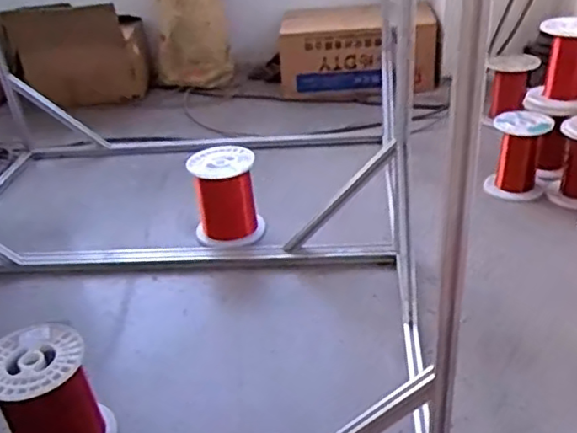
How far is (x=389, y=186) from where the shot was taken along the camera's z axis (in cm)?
165.4

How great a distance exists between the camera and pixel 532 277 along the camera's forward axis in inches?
63.60

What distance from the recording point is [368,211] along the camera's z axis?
1693 millimetres

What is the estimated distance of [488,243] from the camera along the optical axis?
1.752 meters

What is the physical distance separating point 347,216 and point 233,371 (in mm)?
520

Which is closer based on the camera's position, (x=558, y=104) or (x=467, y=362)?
(x=467, y=362)

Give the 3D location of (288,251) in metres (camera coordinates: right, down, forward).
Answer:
(0.001, 0.102, 1.760)

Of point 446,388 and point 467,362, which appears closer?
point 446,388

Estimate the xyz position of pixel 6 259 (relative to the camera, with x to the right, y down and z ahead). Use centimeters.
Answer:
(-81.8, 13.1, 183.6)

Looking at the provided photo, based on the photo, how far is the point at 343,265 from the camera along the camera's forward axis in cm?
170.5

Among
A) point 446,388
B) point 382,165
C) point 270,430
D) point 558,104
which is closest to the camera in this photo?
point 446,388

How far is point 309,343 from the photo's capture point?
1509 mm

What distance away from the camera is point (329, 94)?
110.95 inches

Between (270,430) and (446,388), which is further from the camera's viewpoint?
(270,430)

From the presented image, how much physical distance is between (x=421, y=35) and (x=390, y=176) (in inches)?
13.69

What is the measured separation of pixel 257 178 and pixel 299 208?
0.197 metres

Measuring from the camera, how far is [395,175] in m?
1.618

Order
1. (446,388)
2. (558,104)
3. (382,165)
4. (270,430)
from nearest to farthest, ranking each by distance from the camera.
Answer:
1. (446,388)
2. (270,430)
3. (382,165)
4. (558,104)

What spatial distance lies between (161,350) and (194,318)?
0.127 m

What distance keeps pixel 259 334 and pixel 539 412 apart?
675 millimetres

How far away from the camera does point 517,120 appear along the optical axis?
6.225 feet

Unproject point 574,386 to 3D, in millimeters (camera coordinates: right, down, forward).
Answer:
(592, 353, 1277)

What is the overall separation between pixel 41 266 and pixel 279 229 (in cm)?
69.3
